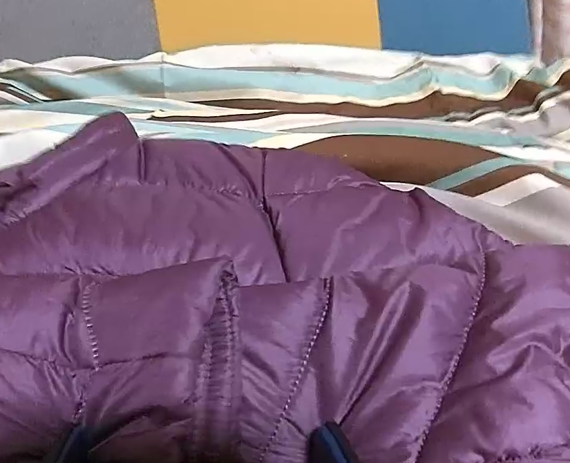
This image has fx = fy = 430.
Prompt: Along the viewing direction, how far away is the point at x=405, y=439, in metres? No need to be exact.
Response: Around 0.09 metres

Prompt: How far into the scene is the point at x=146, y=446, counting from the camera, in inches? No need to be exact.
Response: Around 4 inches

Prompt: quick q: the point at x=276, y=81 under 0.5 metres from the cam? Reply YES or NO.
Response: NO

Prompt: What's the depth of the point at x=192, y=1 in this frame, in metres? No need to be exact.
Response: Around 0.63 metres

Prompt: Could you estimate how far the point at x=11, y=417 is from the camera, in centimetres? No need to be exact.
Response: Around 10 centimetres

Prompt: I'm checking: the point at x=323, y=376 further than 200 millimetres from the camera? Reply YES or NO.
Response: NO

